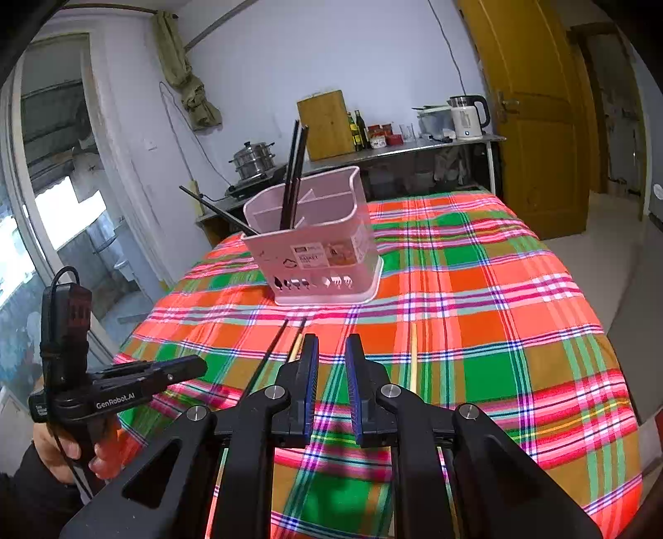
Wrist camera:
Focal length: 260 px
Relative to the camera, the counter at (x=414, y=145) sits at a depth of 116.0 cm.
Of the black chopstick at (x=269, y=353) and the spot at (x=135, y=334), the one nearer the lens is the black chopstick at (x=269, y=353).
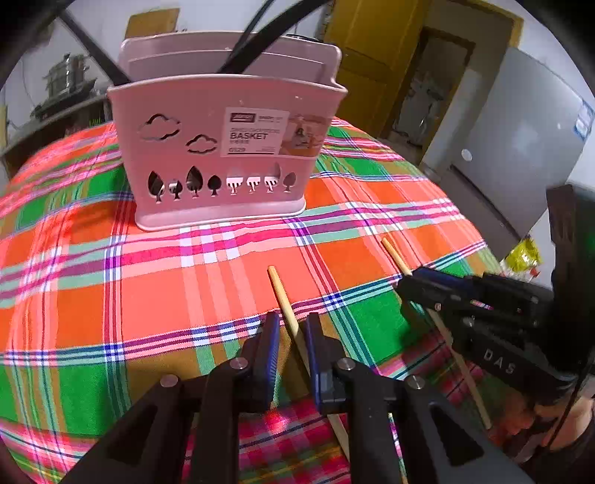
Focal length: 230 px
Relative to the camera, the spot at (x=223, y=350) sits at a depth of 11.1 cm.
Of the spot at (x=116, y=147) and the wooden chopstick at (x=283, y=294), the one nearer the lens is the wooden chopstick at (x=283, y=294).
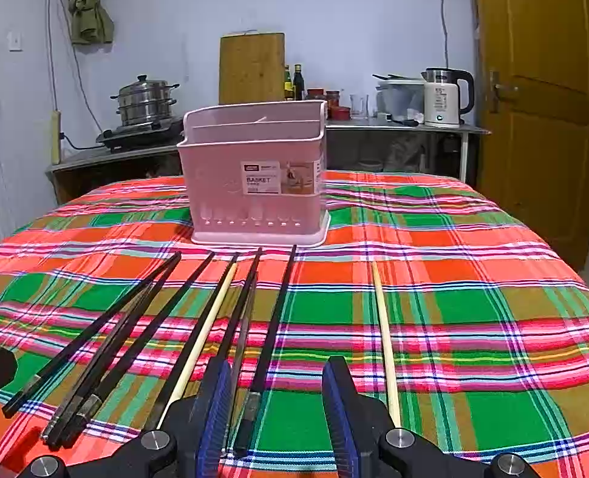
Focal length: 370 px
Relative to the camera, the spot at (x=45, y=341) sits at a depth of 23.7 cm.
Of the basket at (x=255, y=175) and the spot at (x=56, y=10), the one nearer the lens is the basket at (x=255, y=175).
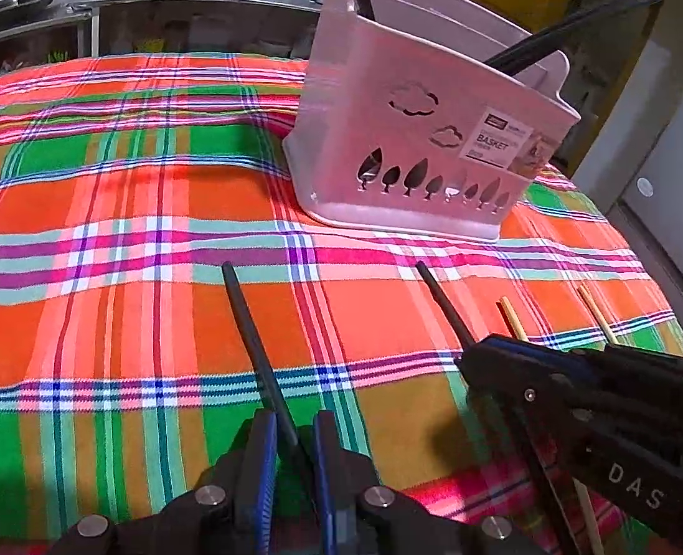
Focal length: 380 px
Relative to the camera, the spot at (x=329, y=288) sits at a depth of 17.0 cm.
Of the black chopstick at (x=251, y=323) and the spot at (x=235, y=170), the one nearer the lens is the black chopstick at (x=251, y=323).
